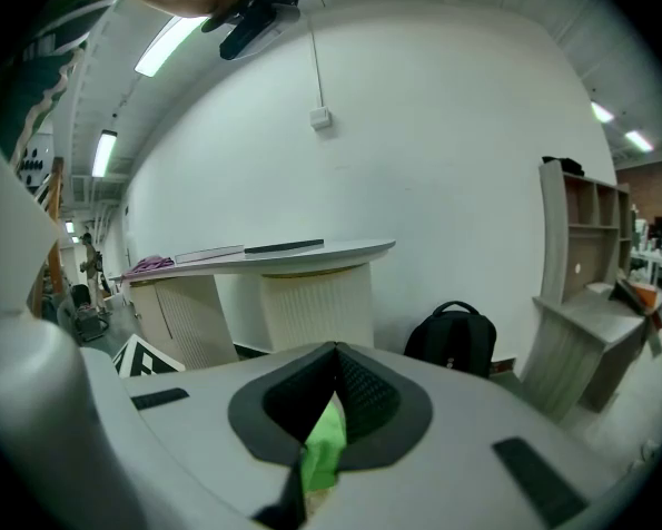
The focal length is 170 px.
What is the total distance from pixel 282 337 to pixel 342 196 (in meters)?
0.567

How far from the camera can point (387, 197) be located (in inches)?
23.98

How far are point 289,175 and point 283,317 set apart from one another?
26.02 inches

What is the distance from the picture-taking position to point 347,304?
325 mm

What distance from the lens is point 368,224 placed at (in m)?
0.651

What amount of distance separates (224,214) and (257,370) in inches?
42.32

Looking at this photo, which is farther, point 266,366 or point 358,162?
point 358,162

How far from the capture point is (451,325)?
43.5 cm

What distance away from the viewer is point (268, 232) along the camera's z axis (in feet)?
2.641

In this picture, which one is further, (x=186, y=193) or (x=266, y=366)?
(x=186, y=193)

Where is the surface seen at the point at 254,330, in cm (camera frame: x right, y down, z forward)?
(-49.3, 41.6, 98.6)

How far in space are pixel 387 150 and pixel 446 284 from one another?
58.7 cm

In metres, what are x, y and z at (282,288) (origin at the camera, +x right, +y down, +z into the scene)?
(-0.093, 0.045, 0.310)

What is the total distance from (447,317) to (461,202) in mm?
435

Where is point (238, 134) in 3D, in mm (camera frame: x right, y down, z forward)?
(-546, -764, 766)

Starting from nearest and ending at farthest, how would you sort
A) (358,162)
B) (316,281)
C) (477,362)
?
1. (316,281)
2. (477,362)
3. (358,162)

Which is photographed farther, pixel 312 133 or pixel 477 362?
pixel 312 133

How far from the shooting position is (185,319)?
20.15 inches

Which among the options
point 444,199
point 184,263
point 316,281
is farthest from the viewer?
point 444,199

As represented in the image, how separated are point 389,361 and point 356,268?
0.826 feet

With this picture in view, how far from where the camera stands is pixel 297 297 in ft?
1.003

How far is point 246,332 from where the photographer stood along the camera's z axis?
101.7 centimetres

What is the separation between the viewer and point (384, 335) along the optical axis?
0.711 metres
